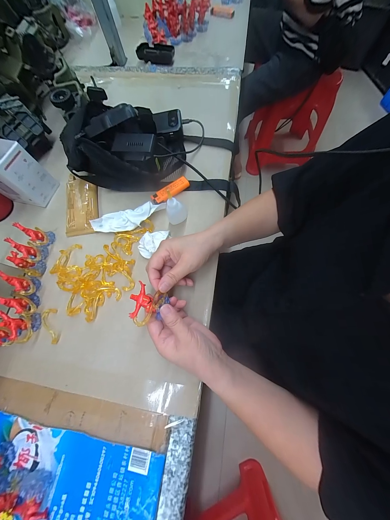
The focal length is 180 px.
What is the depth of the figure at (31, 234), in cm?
34.4
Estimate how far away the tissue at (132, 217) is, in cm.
34.4
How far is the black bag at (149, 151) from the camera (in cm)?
36.7
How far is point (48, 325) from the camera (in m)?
0.301
